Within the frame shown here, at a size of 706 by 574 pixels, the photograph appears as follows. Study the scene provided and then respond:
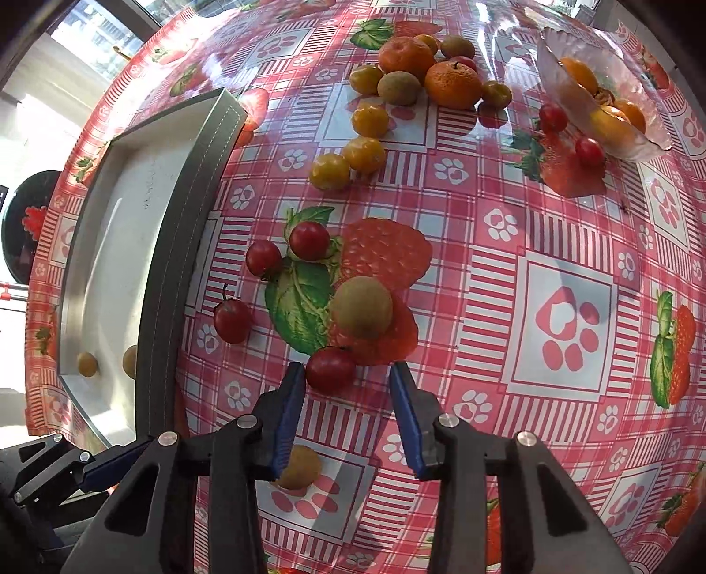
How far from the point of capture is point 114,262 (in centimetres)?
19.0

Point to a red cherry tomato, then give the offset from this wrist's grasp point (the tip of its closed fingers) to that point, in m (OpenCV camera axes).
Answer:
[330,369], offset (-0.008, -0.006, -0.008)

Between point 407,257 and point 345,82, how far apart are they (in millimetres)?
151

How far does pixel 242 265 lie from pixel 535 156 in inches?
7.74

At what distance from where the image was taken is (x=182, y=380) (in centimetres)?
15.8

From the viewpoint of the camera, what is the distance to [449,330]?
0.407 feet

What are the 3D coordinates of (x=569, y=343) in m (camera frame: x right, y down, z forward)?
(0.119, 0.022, 0.107)

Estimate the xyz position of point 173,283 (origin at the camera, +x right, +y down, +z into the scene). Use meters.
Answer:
(-0.110, -0.011, 0.147)

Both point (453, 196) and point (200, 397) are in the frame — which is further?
point (200, 397)

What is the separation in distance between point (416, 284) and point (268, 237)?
0.09 m

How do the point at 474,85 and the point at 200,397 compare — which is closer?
the point at 474,85

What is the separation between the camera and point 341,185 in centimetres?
13.5

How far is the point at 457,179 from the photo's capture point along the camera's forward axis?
0.13m

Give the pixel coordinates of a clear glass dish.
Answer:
[569,58]

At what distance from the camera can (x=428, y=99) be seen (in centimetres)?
14.1

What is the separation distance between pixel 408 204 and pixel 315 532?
20.6cm

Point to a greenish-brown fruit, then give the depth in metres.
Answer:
(362, 307), 0.114 metres

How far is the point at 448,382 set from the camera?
0.12 m

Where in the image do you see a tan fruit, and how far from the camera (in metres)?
(300, 468), 0.119 metres

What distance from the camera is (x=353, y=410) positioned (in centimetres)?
13.1
